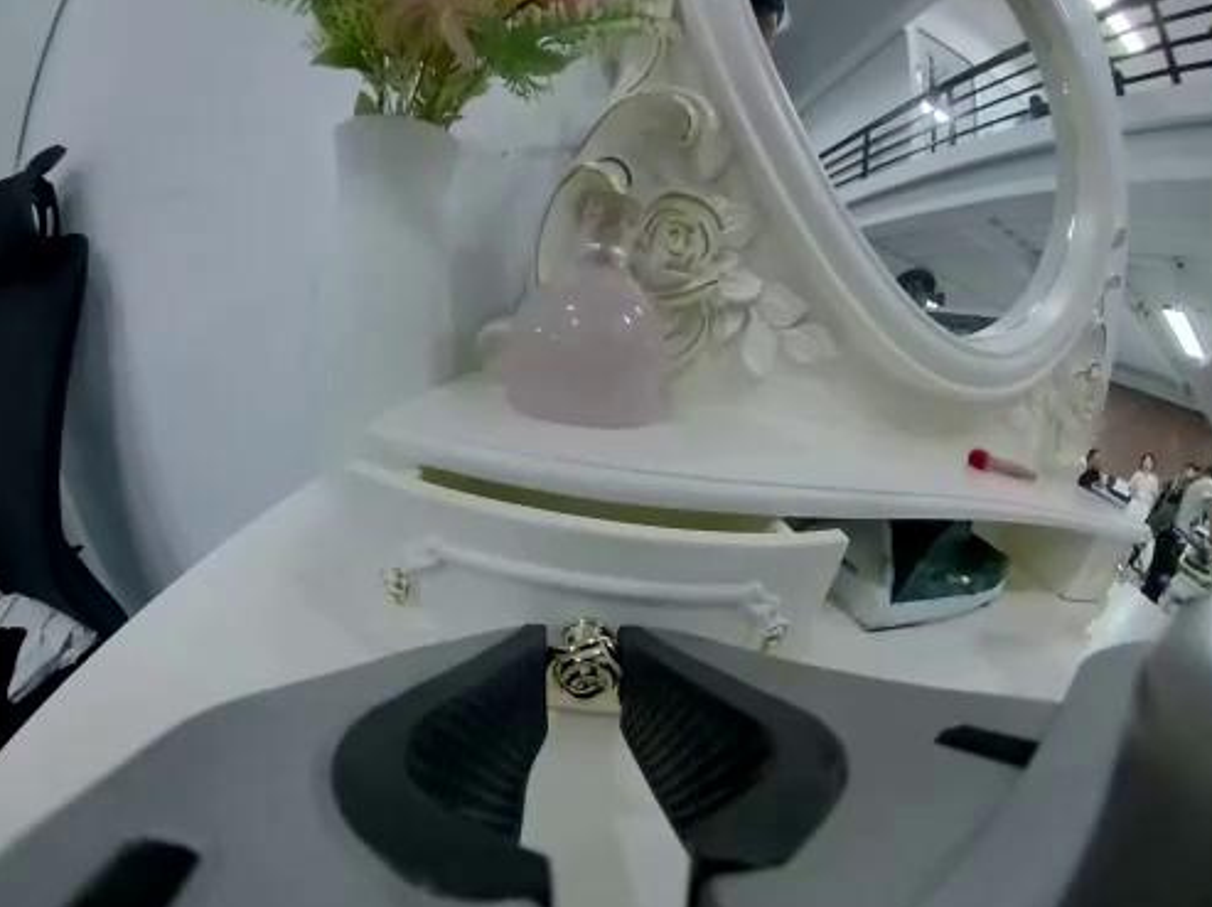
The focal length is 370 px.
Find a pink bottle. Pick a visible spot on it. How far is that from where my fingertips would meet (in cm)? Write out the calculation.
Where the fingertips would meet: at (605, 617), depth ≈ 11.0 cm
Pink bottle: at (583, 355), depth ≈ 15.9 cm
Forward = object depth - fingertip depth = 15.9 - 11.0 = 4.9 cm
Right of the fingertips ≈ -0.6 cm
Down from the fingertips ≈ -9.3 cm
Total distance = sqrt(forward^2 + right^2 + down^2) = sqrt(4.9^2 + (-0.6)^2 + (-9.3)^2) = 10.5 cm
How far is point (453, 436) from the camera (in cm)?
13.5
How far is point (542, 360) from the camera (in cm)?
15.9
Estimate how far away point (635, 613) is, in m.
0.11
